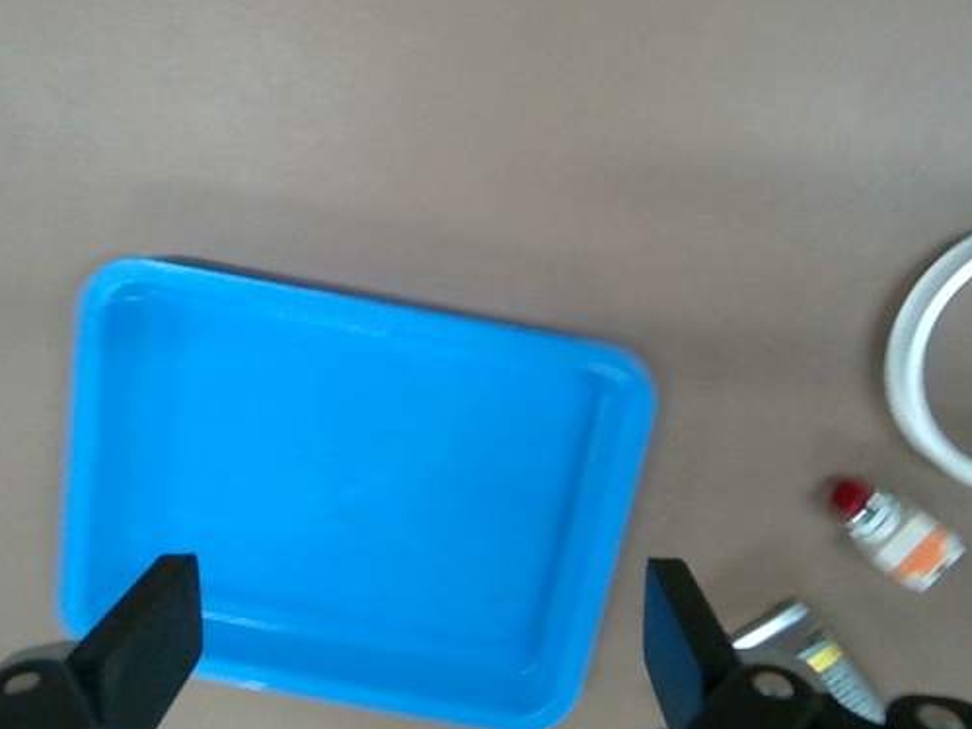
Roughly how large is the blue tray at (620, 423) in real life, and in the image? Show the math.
True size ≈ 33.5 cm
Edges: (66, 446), (618, 550)
Apparent size = √((618 − 66)² + (550 − 446)²) = 562 px
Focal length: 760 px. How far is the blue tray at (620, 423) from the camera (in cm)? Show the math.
Depth = focal length × true size / apparent size = 760 × 33.5 / 562 = 45.3 cm
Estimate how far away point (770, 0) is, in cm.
41.3
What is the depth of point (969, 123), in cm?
42.8
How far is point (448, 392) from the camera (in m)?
0.464
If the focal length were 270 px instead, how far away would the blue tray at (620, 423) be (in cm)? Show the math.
Depth = focal length × true size / apparent size = 270 × 33.5 / 562 = 16.1 cm
